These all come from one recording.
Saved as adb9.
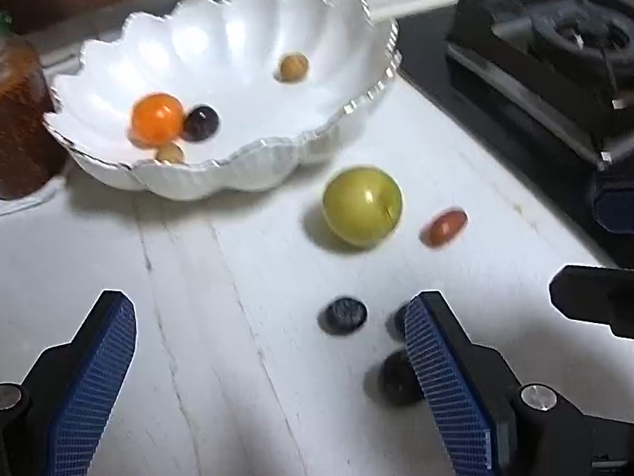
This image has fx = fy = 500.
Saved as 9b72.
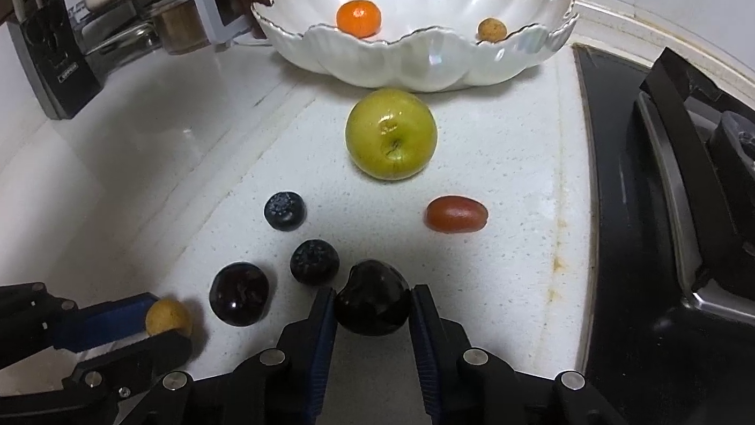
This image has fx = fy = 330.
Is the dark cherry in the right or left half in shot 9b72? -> left
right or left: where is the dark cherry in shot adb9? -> left
